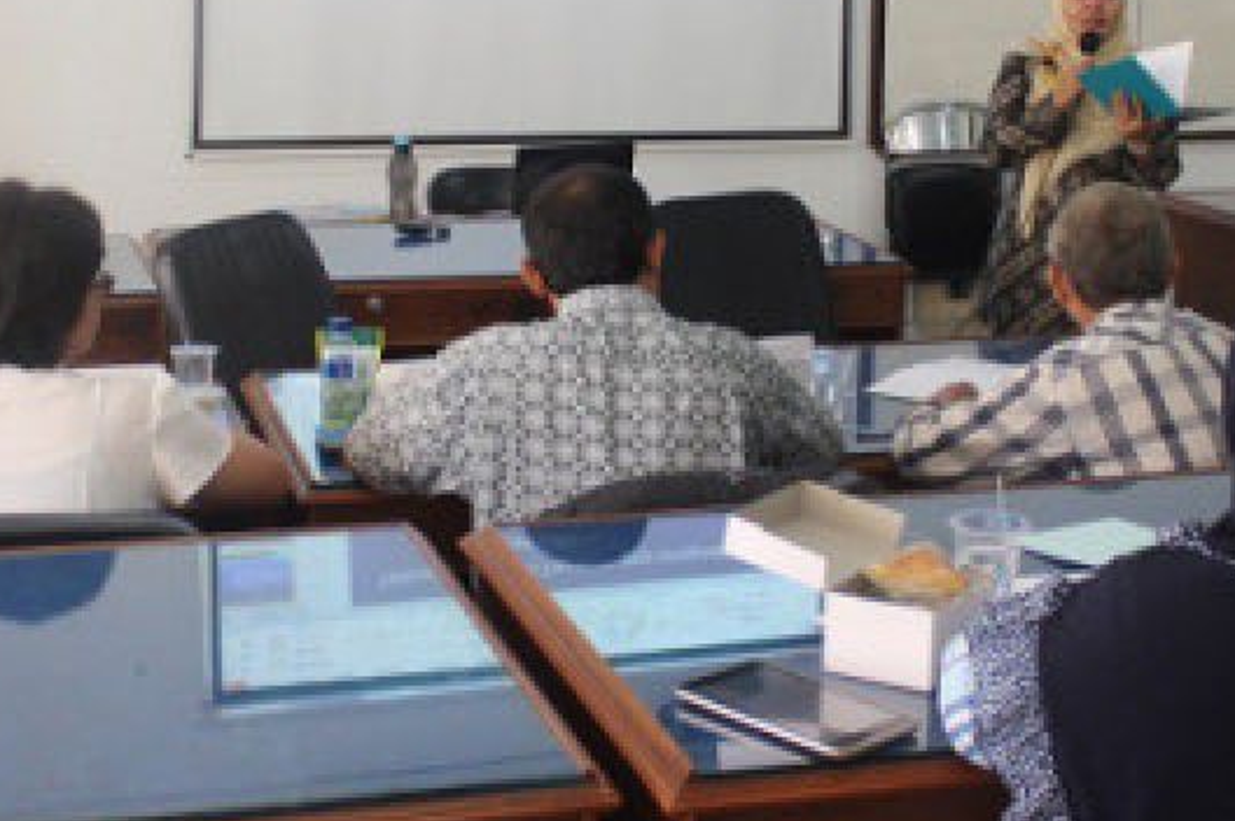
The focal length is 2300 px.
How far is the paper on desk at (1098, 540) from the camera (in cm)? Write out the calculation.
Endpoints: (1025, 557), (1157, 530)
Real size ≈ 15.6 cm
Apparent size = √((1157 − 1025)² + (557 − 530)²) = 135 px
Distance from the camera = focal length × real size ÷ apparent size = 2300 × 15.6 ÷ 135 = 265.8 cm
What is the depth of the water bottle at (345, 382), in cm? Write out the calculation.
Endpoints: (342, 315), (342, 449)
Real size ≈ 20.2 cm
Apparent size = 449 − 315 = 134 px
Distance from the camera = focal length × real size ÷ apparent size = 2300 × 20.2 ÷ 134 = 346.7 cm
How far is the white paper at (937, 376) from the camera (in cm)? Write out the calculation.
Endpoints: (871, 388), (1023, 365)
Real size ≈ 25.2 cm
Apparent size = √((1023 − 871)² + (388 − 365)²) = 154 px
Distance from the camera = focal length × real size ÷ apparent size = 2300 × 25.2 ÷ 154 = 376.4 cm
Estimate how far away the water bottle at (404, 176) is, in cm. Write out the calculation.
Endpoints: (403, 135), (404, 229)
Real size ≈ 24.0 cm
Apparent size = √((404 − 403)² + (229 − 135)²) = 94 px
Distance from the camera = focal length × real size ÷ apparent size = 2300 × 24.0 ÷ 94 = 587.2 cm
